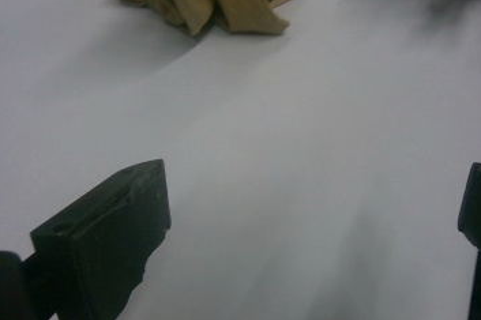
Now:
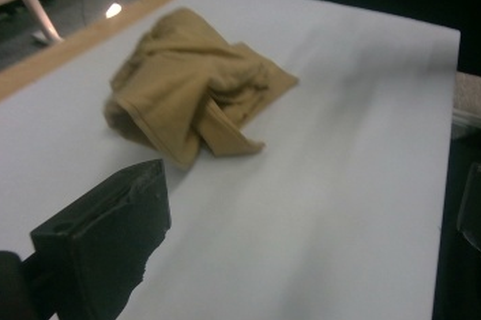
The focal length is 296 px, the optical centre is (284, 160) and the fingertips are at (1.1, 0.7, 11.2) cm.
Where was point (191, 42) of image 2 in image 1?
out of view
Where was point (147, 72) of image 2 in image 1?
out of view
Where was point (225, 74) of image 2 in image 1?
out of view
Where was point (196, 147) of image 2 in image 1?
[209, 14]
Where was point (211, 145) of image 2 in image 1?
[228, 16]
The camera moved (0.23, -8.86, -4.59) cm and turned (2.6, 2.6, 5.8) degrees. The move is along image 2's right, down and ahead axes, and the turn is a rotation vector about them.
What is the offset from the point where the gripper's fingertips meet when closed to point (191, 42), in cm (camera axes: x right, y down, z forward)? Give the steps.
In image 1: out of view, so can't triangulate
Depth by eye ≈ 31.5 cm
Right of the camera = (x - centre x) × depth / focal length = (191 - 284) × 31.5 / 296 = -9.9 cm
Down from the camera = (y - centre y) × depth / focal length = (42 - 160) × 31.5 / 296 = -12.6 cm
Offset = (right, down, depth) - fingertips = (-9.9, -12.6, 31.5) - (1.1, 0.7, 11.2) = (-11.0, -13.3, 20.3) cm
Is that point where the fingertips would close? no
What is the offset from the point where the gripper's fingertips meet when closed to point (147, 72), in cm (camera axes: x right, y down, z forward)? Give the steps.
In image 1: out of view, so can't triangulate
Depth by eye ≈ 26.0 cm
Right of the camera = (x - centre x) × depth / focal length = (147 - 284) × 26.0 / 296 = -12.0 cm
Down from the camera = (y - centre y) × depth / focal length = (72 - 160) × 26.0 / 296 = -7.7 cm
Offset = (right, down, depth) - fingertips = (-12.0, -7.7, 26.0) - (1.1, 0.7, 11.2) = (-13.1, -8.4, 14.8) cm
Is that point where the fingertips would close? no
